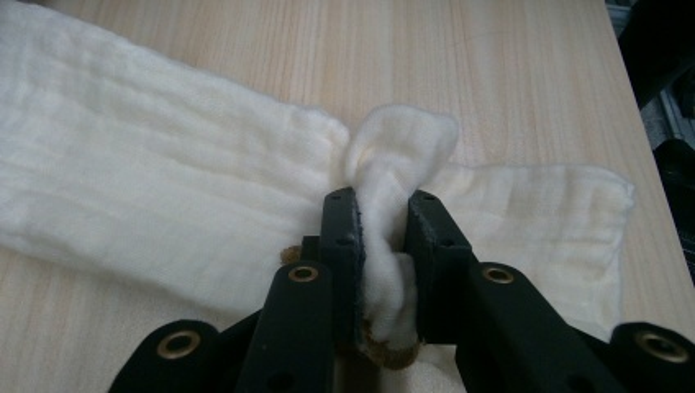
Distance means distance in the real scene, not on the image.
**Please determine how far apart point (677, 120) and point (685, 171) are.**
Around 106.6 cm.

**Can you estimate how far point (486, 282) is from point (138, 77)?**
Around 11.3 cm.

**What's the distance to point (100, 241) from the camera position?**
Around 8.7 cm.

